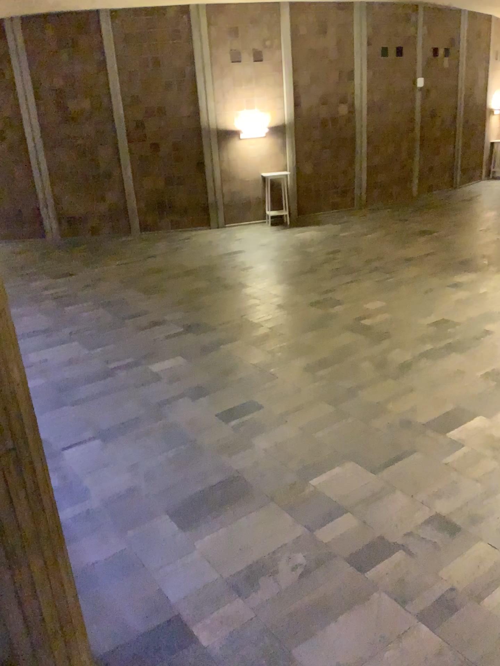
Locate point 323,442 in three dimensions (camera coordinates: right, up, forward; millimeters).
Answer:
(559, -880, 4176)

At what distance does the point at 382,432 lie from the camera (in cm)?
426

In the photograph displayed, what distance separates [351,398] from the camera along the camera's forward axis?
4770 millimetres

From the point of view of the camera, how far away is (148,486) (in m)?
3.83

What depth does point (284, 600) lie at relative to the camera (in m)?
2.83

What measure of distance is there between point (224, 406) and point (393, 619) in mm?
2389

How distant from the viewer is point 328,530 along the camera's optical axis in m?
3.29

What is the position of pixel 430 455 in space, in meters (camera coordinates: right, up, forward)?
(1.28, -0.92, 3.93)

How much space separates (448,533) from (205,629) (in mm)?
1479

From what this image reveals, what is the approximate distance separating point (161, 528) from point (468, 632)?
1.78m

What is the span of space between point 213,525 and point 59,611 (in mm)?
1397

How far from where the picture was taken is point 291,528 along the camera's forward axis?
131 inches

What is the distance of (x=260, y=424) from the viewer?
176 inches

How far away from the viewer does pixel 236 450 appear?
4176 mm

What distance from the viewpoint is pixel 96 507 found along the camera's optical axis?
3.64 m

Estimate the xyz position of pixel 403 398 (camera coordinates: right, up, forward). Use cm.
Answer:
(132, -62, 472)

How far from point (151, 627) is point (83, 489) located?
1349mm
